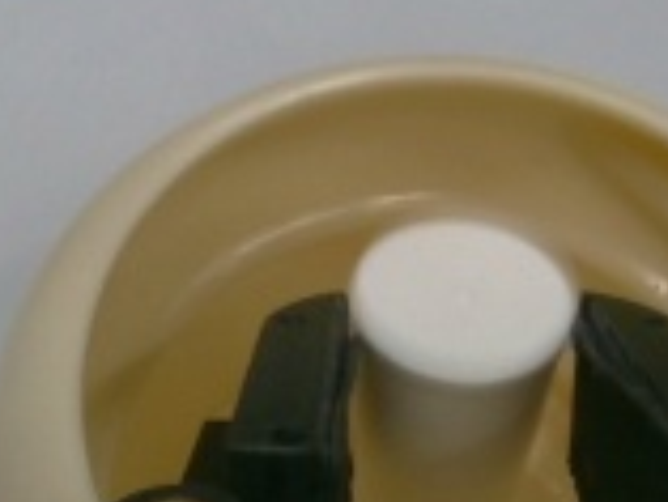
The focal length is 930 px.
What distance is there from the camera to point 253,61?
263mm

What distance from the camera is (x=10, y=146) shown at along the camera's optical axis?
240mm

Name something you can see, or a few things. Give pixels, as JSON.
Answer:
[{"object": "white cylinder", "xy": [453, 367]}]

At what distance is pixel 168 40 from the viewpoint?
26.7 cm

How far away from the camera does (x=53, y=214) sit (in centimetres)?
22.7

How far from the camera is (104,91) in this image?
0.832ft

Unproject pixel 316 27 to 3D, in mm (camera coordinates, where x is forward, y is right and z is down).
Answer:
(273, -5, -64)

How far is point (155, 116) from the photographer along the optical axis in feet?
0.816

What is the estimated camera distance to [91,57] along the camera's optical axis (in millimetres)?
262

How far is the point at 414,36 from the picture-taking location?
0.273 metres
